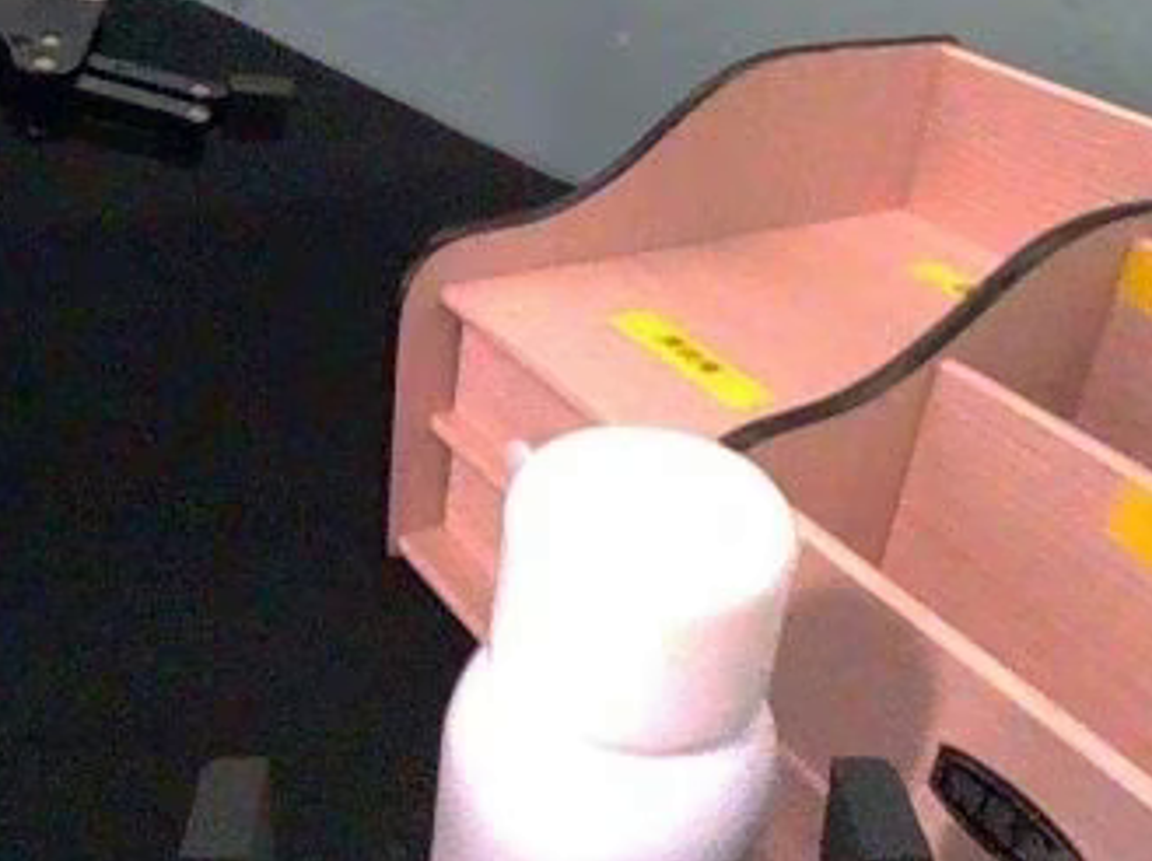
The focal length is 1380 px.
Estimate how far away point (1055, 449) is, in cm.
27.4
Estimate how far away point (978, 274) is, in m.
0.402
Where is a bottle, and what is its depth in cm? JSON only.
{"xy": [607, 750], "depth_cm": 16.2}
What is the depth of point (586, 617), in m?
0.155
